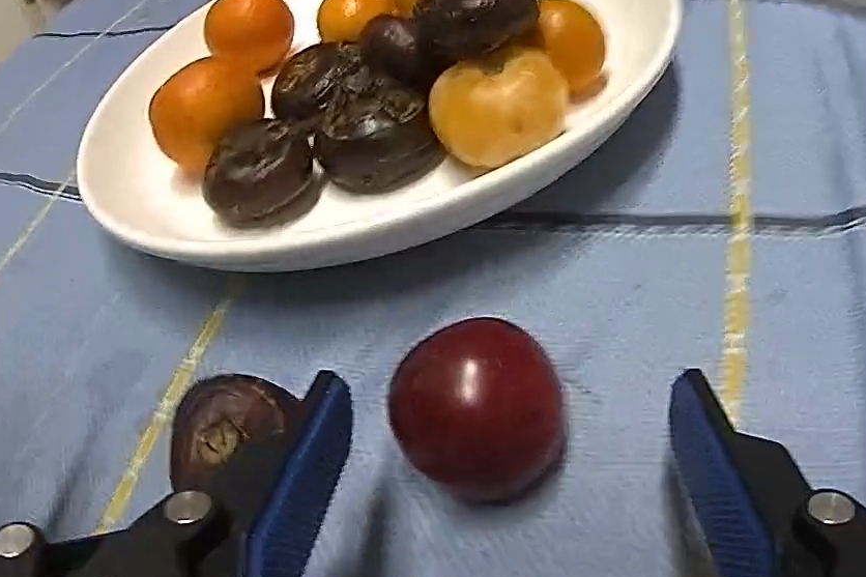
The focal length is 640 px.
- Knock the dark brown fruit located at <222, 429> into the red plum: which way does the red plum go on camera, left or right?
= right
- If the dark brown fruit located at <222, 429> were nudged slightly to the right from the camera's view, would the dark brown fruit located at <222, 429> and the red plum end up further apart or closer together?
= closer together
